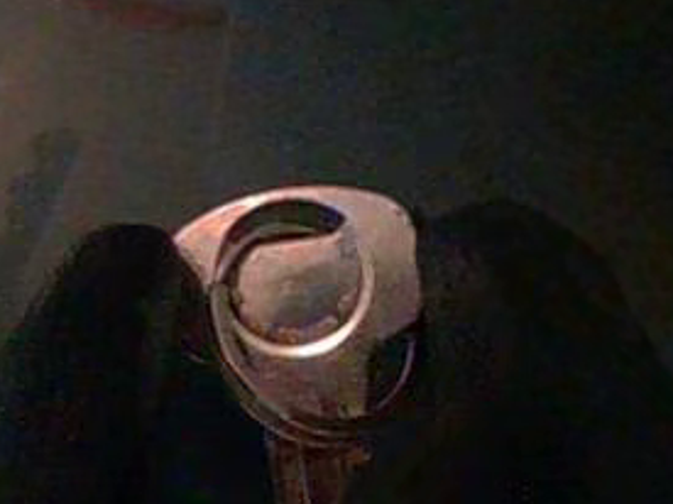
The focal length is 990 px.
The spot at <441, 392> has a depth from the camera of 3.4 inches.
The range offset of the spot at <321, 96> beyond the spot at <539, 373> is 1.7 inches.
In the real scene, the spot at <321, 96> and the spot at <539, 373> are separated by 2.1 inches, point to point.
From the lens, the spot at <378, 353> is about 4.1 inches away.
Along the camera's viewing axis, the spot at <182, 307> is 3.8 inches out.
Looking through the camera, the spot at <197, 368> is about 4.2 inches away.
